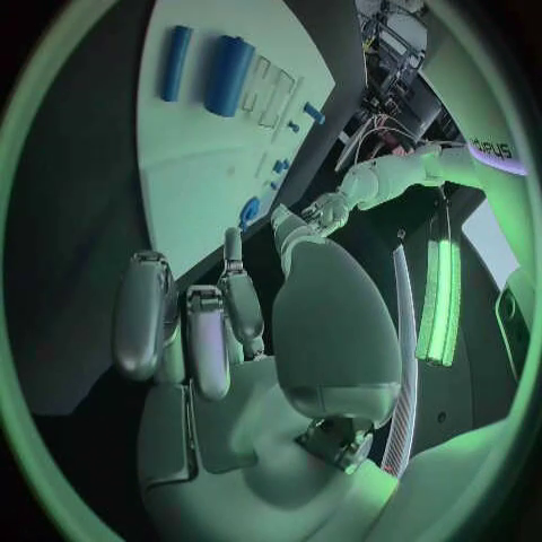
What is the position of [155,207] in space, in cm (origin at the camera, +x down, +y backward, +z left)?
(-5.8, -14.2, 13.1)

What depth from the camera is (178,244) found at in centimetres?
22.4

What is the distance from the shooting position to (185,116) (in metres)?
0.104

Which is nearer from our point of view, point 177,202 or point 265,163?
point 177,202

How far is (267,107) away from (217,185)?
0.380 ft

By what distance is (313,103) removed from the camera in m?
0.241

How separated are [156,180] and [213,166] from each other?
0.080 metres

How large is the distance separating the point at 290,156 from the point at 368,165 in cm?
25.6

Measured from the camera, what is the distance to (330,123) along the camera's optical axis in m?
0.396

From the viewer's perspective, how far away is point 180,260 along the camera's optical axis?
0.256 m

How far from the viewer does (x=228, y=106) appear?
0.106 m

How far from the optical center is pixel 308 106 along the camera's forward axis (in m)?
0.222

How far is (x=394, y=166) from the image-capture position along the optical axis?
334 mm

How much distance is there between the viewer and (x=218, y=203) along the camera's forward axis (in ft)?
0.814

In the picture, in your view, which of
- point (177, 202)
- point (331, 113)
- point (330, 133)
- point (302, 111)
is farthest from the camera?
point (330, 133)

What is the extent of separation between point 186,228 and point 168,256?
0.048m

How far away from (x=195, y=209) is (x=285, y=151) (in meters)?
0.230

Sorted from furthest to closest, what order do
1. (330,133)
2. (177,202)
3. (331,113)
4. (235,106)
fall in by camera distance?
1. (330,133)
2. (331,113)
3. (177,202)
4. (235,106)

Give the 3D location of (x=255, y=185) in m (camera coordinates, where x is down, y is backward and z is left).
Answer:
(-0.150, -0.319, 0.027)

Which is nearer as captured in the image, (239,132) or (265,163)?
(239,132)

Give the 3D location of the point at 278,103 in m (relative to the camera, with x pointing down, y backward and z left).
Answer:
(-0.184, -0.161, -0.014)
